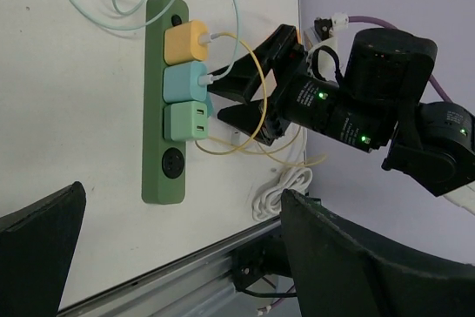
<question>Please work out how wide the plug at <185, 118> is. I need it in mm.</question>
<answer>47 mm.</answer>
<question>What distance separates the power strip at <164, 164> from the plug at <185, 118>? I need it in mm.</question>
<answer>61 mm.</answer>
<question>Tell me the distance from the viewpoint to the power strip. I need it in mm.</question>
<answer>389 mm.</answer>
